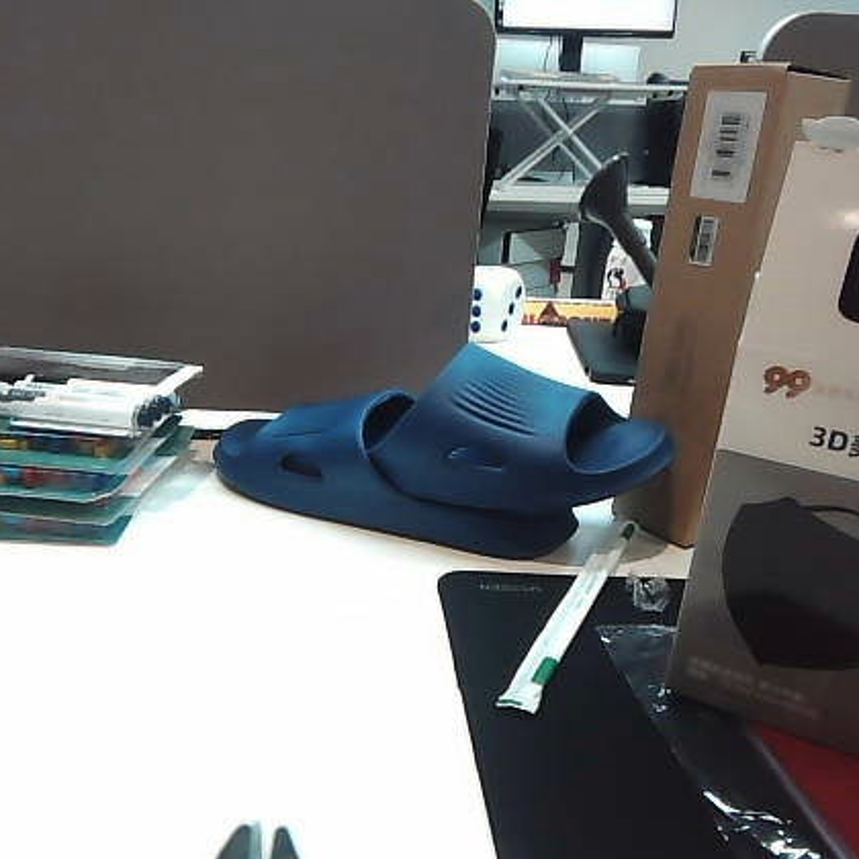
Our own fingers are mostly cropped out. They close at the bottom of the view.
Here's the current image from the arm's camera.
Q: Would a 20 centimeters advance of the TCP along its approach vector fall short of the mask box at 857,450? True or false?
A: True
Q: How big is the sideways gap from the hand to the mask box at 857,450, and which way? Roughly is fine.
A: Right 20 centimeters
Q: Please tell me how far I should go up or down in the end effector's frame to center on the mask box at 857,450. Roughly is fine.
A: Down 10 centimeters
